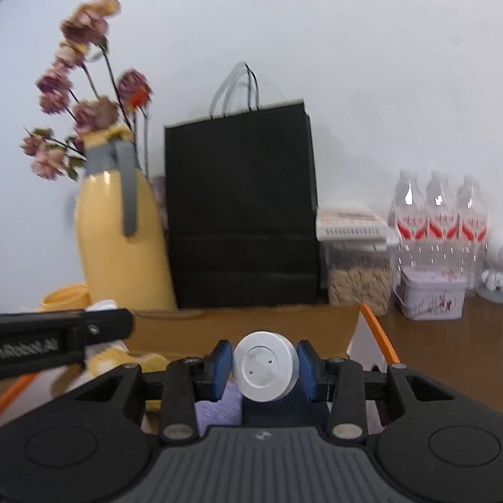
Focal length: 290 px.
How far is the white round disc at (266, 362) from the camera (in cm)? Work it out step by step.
Physical size ≈ 3.3 cm
Edges: (266, 331), (266, 402)
Size in the image = 402 − 331 = 71 px
Depth = focal length × physical size / size in the image = 290 × 3.3 / 71 = 13.5 cm
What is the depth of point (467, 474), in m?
0.034
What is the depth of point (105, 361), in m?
0.248
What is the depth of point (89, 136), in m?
0.354
